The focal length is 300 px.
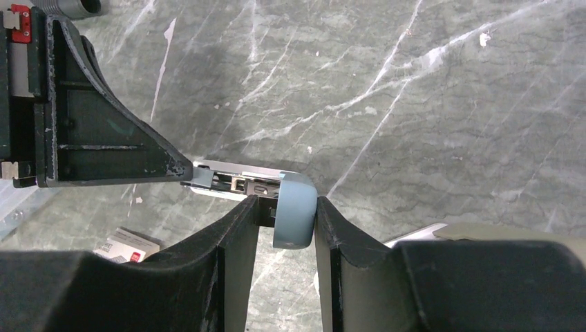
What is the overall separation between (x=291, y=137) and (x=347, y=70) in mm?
67

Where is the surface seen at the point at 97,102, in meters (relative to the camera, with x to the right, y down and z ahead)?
(-0.128, -0.039, 0.190)

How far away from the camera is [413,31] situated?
21.3cm

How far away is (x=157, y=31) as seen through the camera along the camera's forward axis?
0.287 m

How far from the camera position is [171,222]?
27.7 centimetres

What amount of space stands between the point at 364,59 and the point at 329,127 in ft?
0.187

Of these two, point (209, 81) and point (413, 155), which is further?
point (209, 81)

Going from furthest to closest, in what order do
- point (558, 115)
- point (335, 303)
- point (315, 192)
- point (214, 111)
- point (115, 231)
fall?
1. point (115, 231)
2. point (214, 111)
3. point (558, 115)
4. point (315, 192)
5. point (335, 303)

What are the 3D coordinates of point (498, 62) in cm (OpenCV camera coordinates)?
(13.2, -6.7, 19.6)

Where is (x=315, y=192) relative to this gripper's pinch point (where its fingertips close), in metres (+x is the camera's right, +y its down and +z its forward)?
(0.014, -0.006, -0.010)

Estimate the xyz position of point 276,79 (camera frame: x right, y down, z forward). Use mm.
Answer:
(-18, -70, 246)

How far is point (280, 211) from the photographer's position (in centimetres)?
13.6

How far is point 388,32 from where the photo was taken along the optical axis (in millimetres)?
218

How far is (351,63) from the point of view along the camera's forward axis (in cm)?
22.7

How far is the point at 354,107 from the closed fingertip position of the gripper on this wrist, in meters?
0.109

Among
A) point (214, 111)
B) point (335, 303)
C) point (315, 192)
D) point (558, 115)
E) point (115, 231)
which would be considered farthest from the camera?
point (115, 231)

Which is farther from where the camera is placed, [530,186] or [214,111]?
[214,111]

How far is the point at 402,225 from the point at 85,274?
0.207 m

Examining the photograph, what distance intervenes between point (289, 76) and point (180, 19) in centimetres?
12.7

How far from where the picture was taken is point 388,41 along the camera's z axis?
0.218 m

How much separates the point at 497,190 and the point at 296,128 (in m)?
0.147

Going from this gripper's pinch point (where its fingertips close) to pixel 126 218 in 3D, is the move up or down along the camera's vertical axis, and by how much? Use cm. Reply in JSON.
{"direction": "down", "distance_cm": 3.4}

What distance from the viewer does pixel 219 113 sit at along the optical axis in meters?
0.263

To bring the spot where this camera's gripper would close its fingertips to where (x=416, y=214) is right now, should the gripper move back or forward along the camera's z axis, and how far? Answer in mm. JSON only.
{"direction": "forward", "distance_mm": 61}

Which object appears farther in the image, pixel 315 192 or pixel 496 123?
pixel 496 123

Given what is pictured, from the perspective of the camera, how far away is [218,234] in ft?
0.305

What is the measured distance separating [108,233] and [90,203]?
0.128 ft
